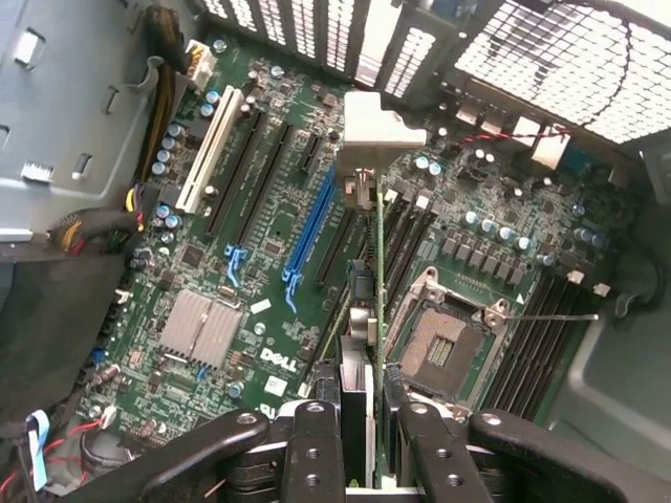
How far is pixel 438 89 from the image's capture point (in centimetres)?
26.2

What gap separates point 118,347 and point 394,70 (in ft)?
0.827

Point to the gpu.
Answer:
[364, 313]

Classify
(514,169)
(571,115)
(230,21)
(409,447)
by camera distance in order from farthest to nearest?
(514,169)
(230,21)
(571,115)
(409,447)

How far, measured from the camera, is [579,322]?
290 millimetres

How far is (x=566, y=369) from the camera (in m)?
0.293

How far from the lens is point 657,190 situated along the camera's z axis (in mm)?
239

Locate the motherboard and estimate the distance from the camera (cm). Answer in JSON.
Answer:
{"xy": [267, 225], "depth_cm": 28.1}

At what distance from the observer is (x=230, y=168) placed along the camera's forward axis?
0.913 ft

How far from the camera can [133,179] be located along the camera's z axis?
0.273 m

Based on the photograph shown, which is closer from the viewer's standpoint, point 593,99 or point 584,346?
point 593,99

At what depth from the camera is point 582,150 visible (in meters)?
0.270

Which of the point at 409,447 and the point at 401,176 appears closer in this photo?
the point at 409,447

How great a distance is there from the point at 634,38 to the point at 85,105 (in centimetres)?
24.7

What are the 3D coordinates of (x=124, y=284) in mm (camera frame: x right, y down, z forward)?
(-142, 19, 277)

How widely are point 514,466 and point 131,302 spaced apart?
0.259 metres

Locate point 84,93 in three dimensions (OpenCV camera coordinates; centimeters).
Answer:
(-12.0, -7.9, 19.7)

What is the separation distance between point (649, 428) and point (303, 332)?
206mm

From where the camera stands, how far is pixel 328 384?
0.133 m
